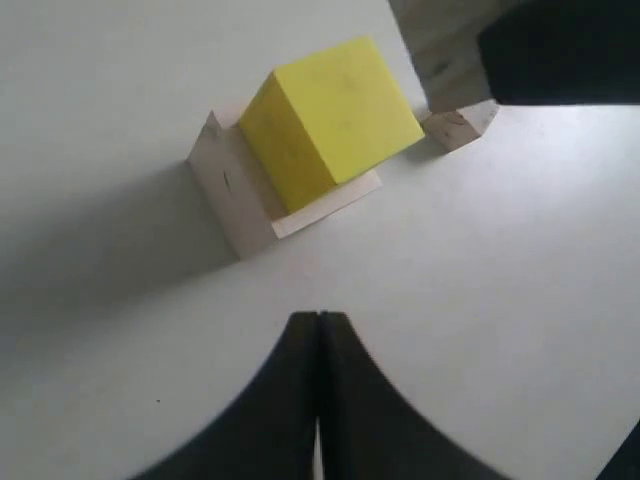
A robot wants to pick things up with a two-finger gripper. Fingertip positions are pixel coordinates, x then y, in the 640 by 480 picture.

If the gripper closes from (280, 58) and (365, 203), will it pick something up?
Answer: Yes

